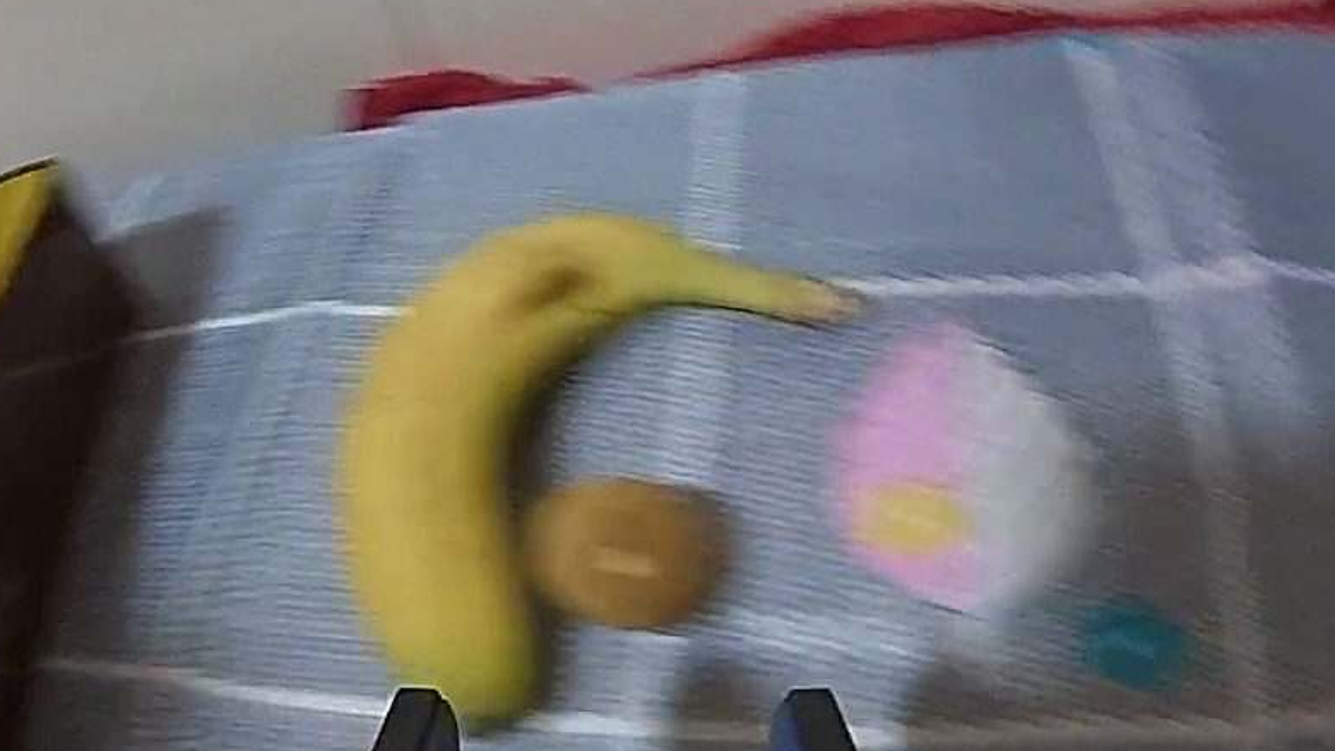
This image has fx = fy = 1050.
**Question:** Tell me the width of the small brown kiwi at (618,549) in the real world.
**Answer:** 3.5 cm.

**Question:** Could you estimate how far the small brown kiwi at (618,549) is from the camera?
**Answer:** 17.5 cm.

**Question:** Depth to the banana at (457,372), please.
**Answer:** 20.5 cm.

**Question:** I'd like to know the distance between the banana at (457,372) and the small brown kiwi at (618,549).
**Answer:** 5.4 cm.

